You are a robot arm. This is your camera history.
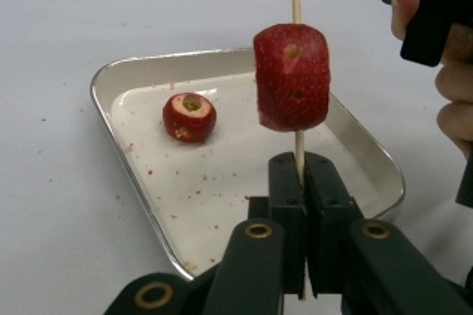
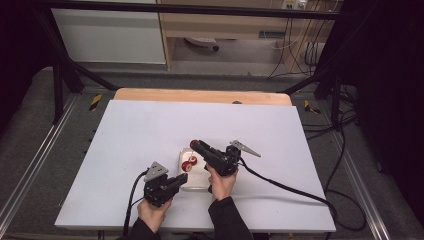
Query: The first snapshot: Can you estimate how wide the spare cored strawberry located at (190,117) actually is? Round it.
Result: 1 inch
